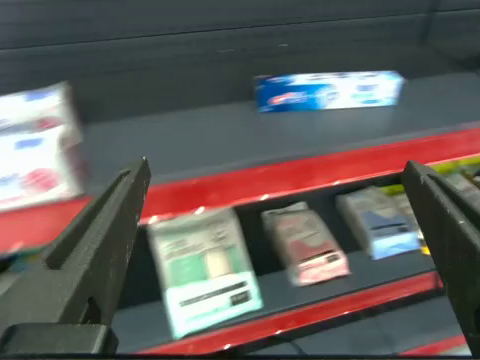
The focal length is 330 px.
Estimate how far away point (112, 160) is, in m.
0.404
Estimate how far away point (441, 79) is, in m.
0.544
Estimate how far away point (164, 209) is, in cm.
38.4
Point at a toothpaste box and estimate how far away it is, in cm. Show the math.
Pixel: (326, 90)
Opposite edges: (257, 94), (400, 87)
Span in the image = √((400 - 257)² + (94 - 87)²) = 143 px
True span ≈ 20.2 cm
Depth = focal length × true span / span in the image = 330 × 20.2 / 143 = 46.6 cm
